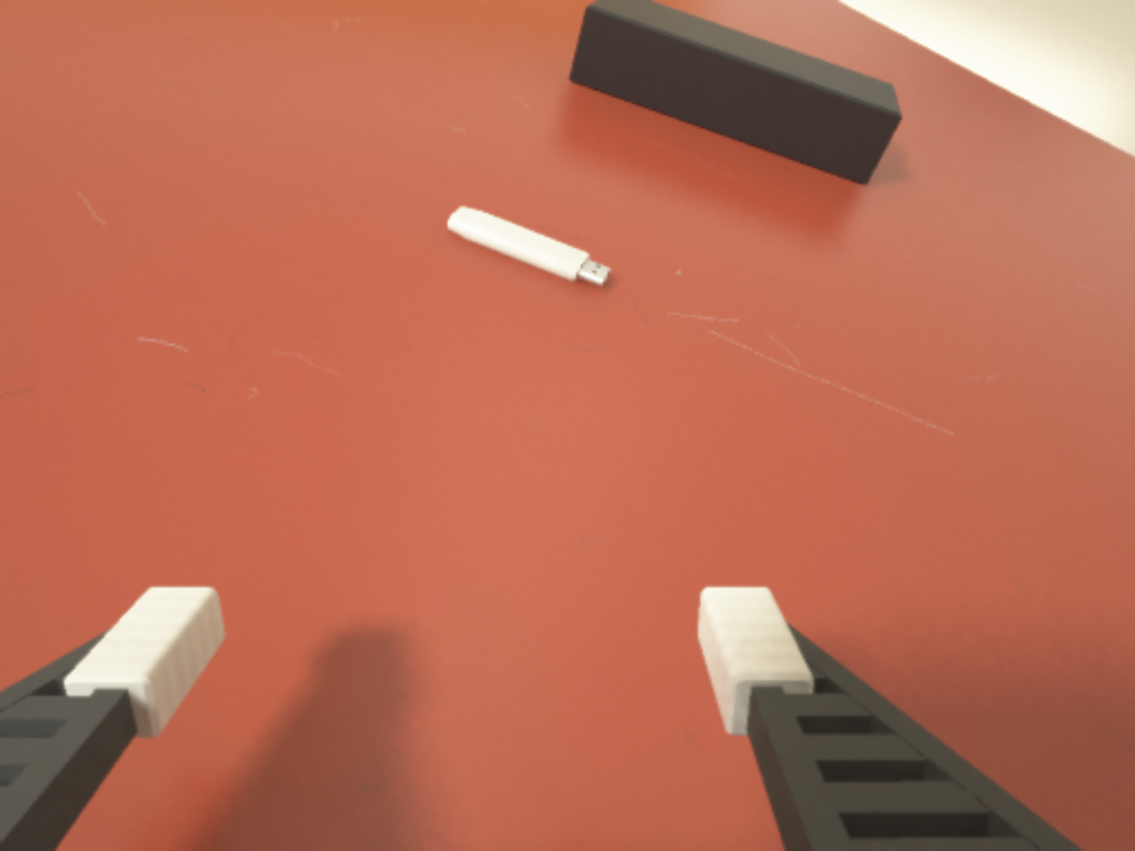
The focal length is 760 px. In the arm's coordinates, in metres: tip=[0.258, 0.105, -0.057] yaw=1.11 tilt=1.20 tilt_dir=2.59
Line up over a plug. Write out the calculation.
Plug: pixel (526, 247)
Spot straight below the gripper: (431, 729)
Error right in the image ≈ 0.008 m
Error up in the image ≈ 0.130 m
Image right, in the arm's axes = (cos(yaw), sin(yaw)) = (cos(1.11), sin(1.11)) = (0.445, 0.896)
Image up, in the arm's axes = (-sin(yaw), cos(yaw)) = (-0.896, 0.445)
Move = error right × image right + error up × image up = 0.008 × (0.445, 0.896) + 0.130 × (-0.896, 0.445) = (-0.113, 0.065) m
New position = tip + move = (0.258, 0.105) + (-0.113, 0.065) = (0.145, 0.170) m
Distance to move = √((-0.113)² + 0.065²) = 0.130 m
Lined up already (within 0.02 m)? 0.130 ≥ 0.02, so no
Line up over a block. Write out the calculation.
Block: pixel (737, 85)
Spot straight below the gripper: (431, 729)
Error right in the image ≈ 0.087 m
Error up in the image ≈ 0.271 m
Image right, in the arm's axes = (cos(yaw), sin(yaw)) = (cos(1.11), sin(1.11)) = (0.445, 0.896)
Image up, in the arm's axes = (-sin(yaw), cos(yaw)) = (-0.896, 0.445)
Move = error right × image right + error up × image up = 0.087 × (0.445, 0.896) + 0.271 × (-0.896, 0.445) = (-0.204, 0.199) m
New position = tip + move = (0.258, 0.105) + (-0.204, 0.199) = (0.054, 0.304) m
Distance to move = √((-0.204)² + 0.199²) = 0.285 m
Lined up already (within 0.02 m)? 0.285 ≥ 0.02, so no
